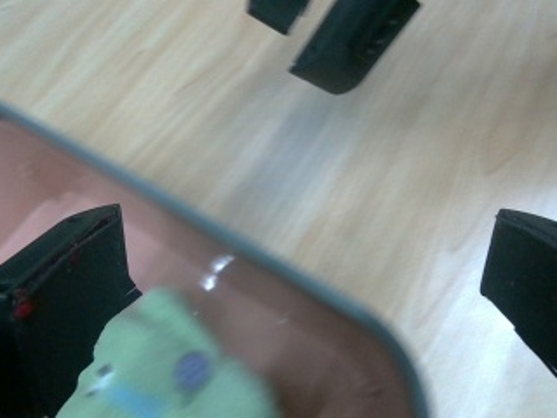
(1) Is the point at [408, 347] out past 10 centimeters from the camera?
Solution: yes
